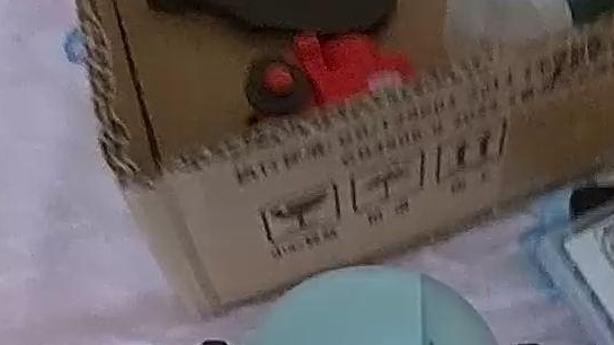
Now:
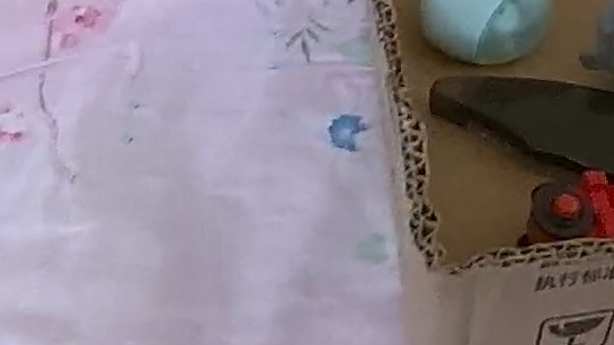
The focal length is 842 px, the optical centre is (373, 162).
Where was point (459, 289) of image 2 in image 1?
[159, 200]
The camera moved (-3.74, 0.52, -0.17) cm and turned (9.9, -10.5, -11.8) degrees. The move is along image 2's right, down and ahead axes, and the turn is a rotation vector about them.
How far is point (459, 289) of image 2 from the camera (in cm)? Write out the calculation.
Match in image 1: (159, 200)
Lens distortion: small
With the camera's turn undone = (159, 200) rotated by (-9.9, 10.5, 11.8) degrees = (296, 316)
Parallax in x = 296 - 459 = -163 px
Pixels from centre = 296 - 373 = -77 px
Depth = (focal length * move right - pixels from centre * move ahead) / parallax = (842 * (-3.74) - (-77) * (-0.17)) / (-163) = (-3149.08 - 13.09) / (-163) = -3162.17 / (-163) = 19.4 cm
